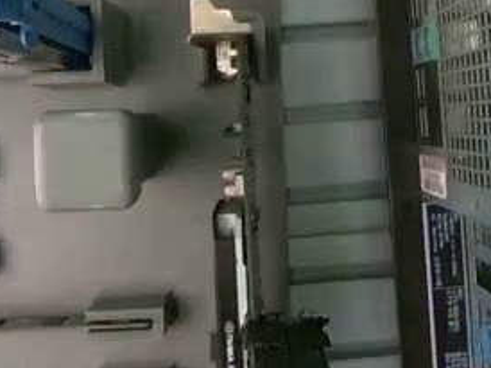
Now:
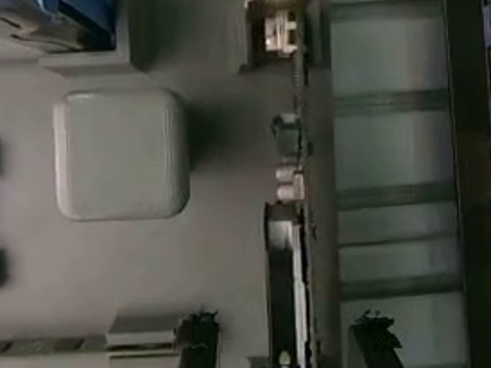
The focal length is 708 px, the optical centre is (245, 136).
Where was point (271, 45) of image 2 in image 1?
[219, 67]
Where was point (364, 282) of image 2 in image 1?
[315, 268]
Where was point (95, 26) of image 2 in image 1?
[74, 50]
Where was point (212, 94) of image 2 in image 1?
[178, 105]
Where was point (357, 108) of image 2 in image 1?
[308, 116]
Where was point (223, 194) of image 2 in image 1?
[182, 192]
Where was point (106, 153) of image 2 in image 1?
[72, 159]
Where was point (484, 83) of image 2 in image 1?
[413, 96]
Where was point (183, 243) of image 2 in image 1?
[153, 234]
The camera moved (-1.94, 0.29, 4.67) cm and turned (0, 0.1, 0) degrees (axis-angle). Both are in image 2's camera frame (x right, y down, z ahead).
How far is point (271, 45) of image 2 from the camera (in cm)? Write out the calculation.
In image 1: (219, 67)
Lens distortion: small
With the camera's turn undone = (219, 67) rotated by (0, -0.1, 0) degrees = (218, 67)
Parallax in x = 218 - 271 = -53 px
Pixels from centre = 218 - 245 = -27 px
Depth = (focal length * move right - pixels from centre * move ahead) / parallax = (708 * (-1.94) - (-27) * 4.67) / (-53) = (-1373.52 - (-126.09)) / (-53) = -1247.43 / (-53) = 23.5 cm
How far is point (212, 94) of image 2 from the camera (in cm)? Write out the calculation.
In image 1: (178, 105)
Lens distortion: small
With the camera's turn undone = (178, 105) rotated by (0, -0.1, 0) degrees = (177, 105)
Parallax in x = 177 - 212 = -35 px
Pixels from centre = 177 - 245 = -68 px
Depth = (focal length * move right - pixels from centre * move ahead) / parallax = (708 * (-1.94) - (-68) * 4.67) / (-35) = (-1373.52 - (-317.56)) / (-35) = -1055.96 / (-35) = 30.2 cm
